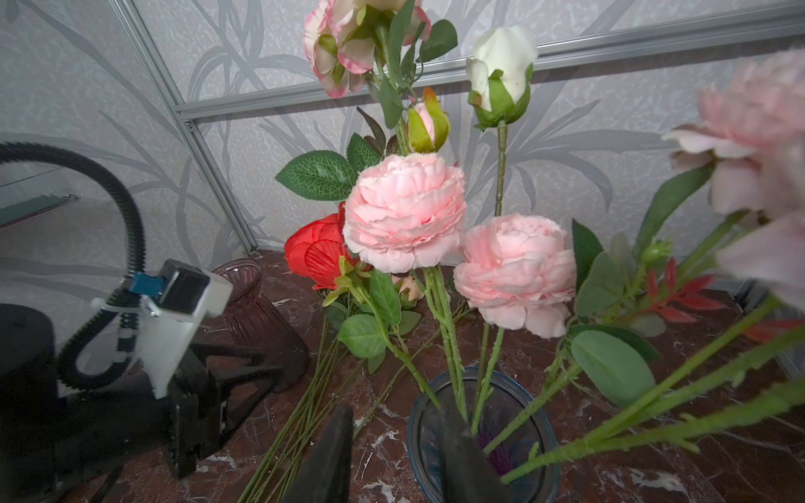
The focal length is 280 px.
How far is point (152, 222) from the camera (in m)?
0.708
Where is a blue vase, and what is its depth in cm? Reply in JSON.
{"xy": [420, 439], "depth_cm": 21.2}
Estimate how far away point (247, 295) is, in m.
0.395
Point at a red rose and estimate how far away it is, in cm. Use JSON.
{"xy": [314, 247], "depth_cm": 22.2}
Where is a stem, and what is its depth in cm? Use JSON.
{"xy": [574, 369], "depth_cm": 17.2}
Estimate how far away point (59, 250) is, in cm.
56.7
